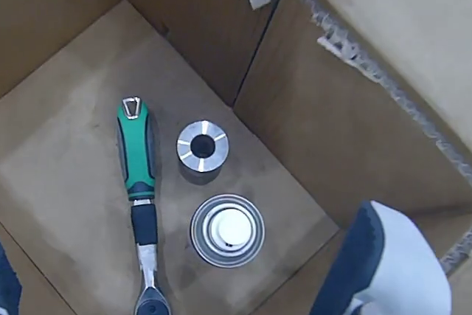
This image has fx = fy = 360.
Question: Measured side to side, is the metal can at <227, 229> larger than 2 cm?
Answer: yes

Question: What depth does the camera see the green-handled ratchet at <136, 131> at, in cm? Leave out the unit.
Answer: 28.8

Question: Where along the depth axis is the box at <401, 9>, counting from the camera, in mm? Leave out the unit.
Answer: 149

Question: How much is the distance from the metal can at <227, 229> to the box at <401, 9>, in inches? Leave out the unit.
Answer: 5.3

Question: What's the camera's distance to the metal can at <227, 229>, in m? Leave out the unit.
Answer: 0.198

